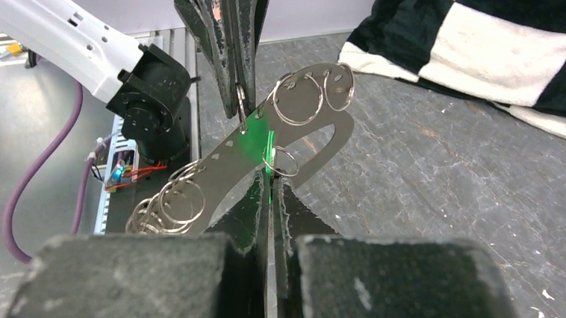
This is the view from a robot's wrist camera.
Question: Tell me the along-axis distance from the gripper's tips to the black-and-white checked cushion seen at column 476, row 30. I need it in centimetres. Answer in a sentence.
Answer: The forward distance from the fingertips along the gripper's axis to the black-and-white checked cushion seen at column 476, row 30 is 32.3 cm.

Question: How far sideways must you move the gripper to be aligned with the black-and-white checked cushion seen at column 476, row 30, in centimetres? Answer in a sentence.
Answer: For the fingers to line up with the black-and-white checked cushion seen at column 476, row 30, the hand should shift 28.4 cm right.

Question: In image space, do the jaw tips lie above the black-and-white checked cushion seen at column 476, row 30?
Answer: No.

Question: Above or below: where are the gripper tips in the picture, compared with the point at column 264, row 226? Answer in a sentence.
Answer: In the picture, the gripper tips are above the point at column 264, row 226.

